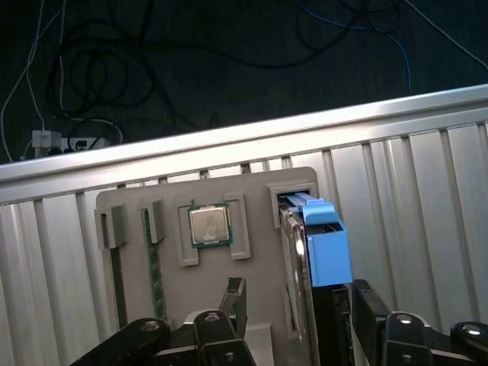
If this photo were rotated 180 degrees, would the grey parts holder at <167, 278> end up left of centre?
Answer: no
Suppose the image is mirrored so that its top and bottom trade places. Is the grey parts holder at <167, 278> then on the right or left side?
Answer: left
